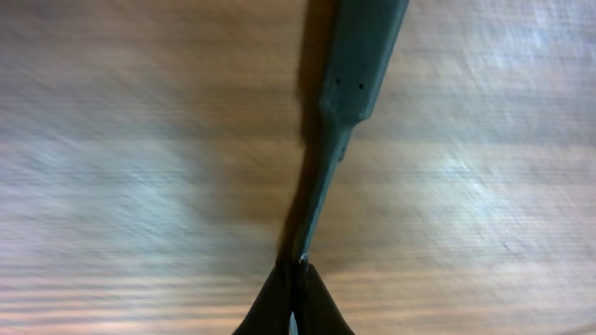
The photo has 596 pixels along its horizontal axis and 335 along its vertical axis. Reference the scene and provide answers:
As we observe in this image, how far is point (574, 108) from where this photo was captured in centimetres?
7.6

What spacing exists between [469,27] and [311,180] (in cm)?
5.0

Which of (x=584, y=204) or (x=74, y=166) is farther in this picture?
(x=584, y=204)

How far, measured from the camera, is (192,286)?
0.315ft

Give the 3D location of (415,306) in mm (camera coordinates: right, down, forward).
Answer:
(46, 53, 114)

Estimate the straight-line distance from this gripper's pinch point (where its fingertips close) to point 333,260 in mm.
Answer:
14

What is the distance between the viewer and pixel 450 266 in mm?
104

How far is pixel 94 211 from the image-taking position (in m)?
0.078

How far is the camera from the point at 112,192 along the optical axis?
75 millimetres

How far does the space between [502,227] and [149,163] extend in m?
0.107

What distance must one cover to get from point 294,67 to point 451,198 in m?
0.060

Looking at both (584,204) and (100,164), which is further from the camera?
(584,204)

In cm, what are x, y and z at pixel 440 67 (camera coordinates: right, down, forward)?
(3.3, -2.2, 6.7)

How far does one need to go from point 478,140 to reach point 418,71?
0.027 meters

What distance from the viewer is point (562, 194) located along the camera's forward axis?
3.60 inches

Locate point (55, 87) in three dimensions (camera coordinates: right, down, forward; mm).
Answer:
(-49, -16, 61)

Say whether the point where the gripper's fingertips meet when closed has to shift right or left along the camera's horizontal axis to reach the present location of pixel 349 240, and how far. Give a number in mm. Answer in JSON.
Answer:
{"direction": "right", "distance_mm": 17}

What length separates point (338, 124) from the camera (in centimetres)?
6.8

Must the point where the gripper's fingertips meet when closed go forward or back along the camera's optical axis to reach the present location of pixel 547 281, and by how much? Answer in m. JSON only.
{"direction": "forward", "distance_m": 0.020}

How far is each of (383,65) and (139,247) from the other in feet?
0.262

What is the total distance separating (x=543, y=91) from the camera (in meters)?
0.073

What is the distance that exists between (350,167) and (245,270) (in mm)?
47

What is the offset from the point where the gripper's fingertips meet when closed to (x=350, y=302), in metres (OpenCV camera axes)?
(0.020, 0.015, 0.014)

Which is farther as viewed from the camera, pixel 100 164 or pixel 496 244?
pixel 496 244

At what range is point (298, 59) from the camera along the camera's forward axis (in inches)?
2.50
